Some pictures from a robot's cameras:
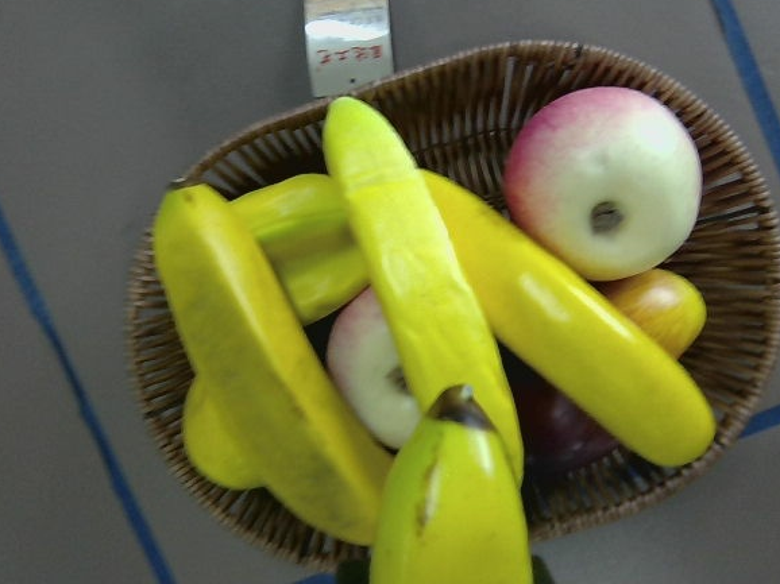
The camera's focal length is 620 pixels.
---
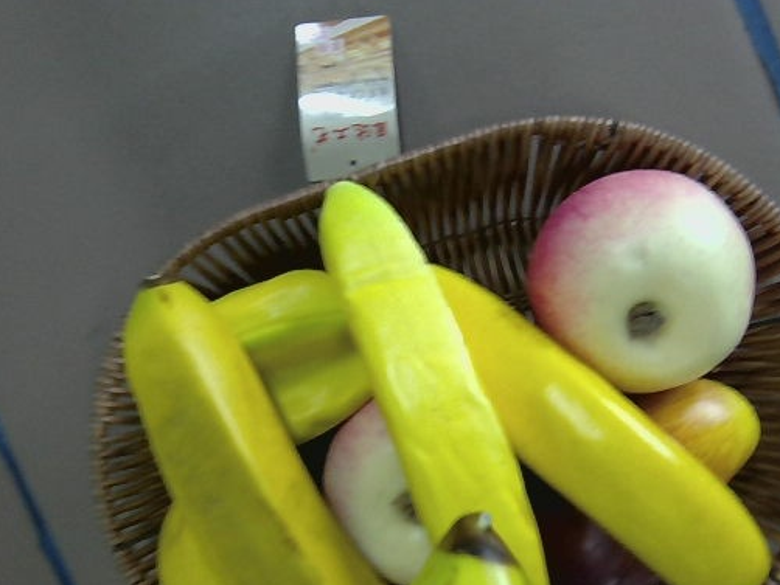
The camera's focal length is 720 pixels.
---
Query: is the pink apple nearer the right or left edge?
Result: Right
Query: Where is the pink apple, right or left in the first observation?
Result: Right
